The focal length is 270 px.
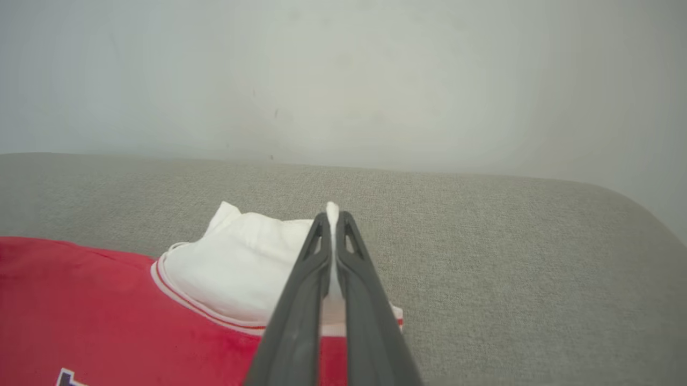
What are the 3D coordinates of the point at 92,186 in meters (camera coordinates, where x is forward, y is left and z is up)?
(0.321, 0.318, 0.033)

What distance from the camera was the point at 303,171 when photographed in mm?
333

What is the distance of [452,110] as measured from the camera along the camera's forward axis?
0.41 meters

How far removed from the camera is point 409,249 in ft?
0.74

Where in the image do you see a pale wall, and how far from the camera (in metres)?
(344,81), 0.411 metres

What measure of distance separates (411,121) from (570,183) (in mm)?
236

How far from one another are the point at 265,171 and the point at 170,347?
22.3 centimetres

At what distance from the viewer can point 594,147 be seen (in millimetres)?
406

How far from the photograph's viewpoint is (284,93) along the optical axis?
439 mm

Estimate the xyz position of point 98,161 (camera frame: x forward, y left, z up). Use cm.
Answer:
(38.3, 37.0, 7.7)

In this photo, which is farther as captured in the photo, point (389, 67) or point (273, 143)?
point (273, 143)

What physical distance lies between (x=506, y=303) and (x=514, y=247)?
0.207ft

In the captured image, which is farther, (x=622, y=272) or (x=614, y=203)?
(x=614, y=203)

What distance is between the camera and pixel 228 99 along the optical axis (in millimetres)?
460

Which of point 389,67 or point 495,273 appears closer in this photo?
point 495,273

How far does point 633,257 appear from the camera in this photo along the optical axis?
0.22m

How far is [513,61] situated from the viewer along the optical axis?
0.35 m

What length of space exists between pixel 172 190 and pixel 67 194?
0.14m
